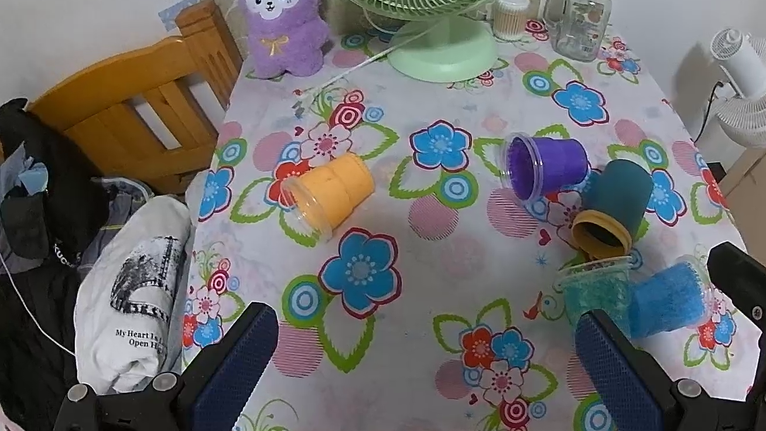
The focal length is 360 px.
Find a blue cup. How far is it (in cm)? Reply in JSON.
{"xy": [670, 301], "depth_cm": 26.7}
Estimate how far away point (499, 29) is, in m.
0.55
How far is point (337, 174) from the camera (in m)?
0.36
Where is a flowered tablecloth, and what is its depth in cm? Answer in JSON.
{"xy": [421, 380], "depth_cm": 30.5}
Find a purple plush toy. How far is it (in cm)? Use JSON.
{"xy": [283, 12], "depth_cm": 44.2}
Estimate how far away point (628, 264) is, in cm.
27.9
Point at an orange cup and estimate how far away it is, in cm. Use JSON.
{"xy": [330, 191], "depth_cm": 34.4}
